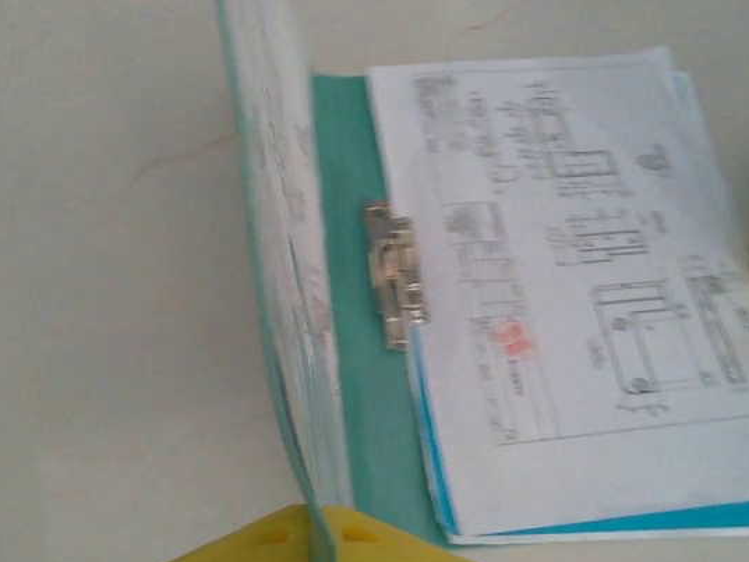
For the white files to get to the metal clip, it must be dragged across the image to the left.
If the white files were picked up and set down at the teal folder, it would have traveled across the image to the left.
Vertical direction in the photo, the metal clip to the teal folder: down.
